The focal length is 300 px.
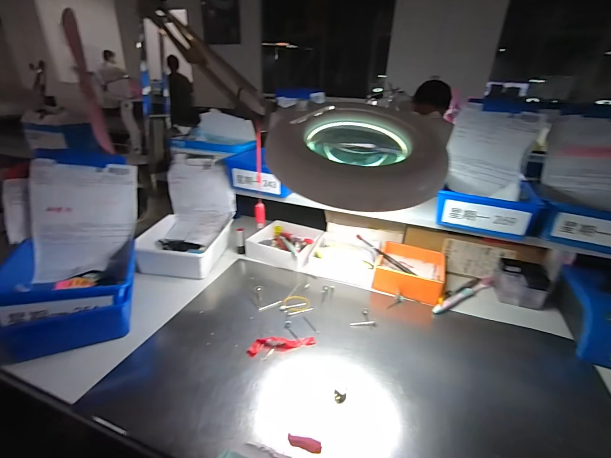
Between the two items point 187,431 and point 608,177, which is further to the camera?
point 608,177

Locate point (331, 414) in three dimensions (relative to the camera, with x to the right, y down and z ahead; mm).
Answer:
(32, 229, 377)

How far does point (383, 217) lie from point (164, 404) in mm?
504

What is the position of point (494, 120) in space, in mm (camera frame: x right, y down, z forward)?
(362, -206, 583)

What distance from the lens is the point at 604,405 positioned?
15.39 inches

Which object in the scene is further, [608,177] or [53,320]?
[608,177]

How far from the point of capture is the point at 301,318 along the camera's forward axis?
1.631 ft

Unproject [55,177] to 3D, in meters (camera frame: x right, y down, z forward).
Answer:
(-0.412, -0.084, 0.502)

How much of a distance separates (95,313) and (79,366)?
0.09 meters

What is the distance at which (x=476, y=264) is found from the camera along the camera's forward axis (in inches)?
24.13

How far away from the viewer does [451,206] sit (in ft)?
1.65

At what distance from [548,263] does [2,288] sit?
855 millimetres

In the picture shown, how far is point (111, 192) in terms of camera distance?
530 millimetres

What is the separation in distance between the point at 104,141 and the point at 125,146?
64 mm

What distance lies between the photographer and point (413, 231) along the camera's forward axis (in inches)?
24.98

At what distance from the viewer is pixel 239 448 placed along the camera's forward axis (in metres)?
0.31

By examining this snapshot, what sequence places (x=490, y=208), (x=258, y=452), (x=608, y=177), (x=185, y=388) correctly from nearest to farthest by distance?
(x=258, y=452) → (x=185, y=388) → (x=490, y=208) → (x=608, y=177)

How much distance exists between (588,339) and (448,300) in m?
0.19

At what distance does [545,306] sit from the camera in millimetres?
559

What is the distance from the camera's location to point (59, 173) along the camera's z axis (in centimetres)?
50.4

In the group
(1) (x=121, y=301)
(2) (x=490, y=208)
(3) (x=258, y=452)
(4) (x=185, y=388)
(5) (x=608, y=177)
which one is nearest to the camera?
(3) (x=258, y=452)

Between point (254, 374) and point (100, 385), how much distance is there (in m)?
0.19

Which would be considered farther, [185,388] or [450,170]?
[450,170]
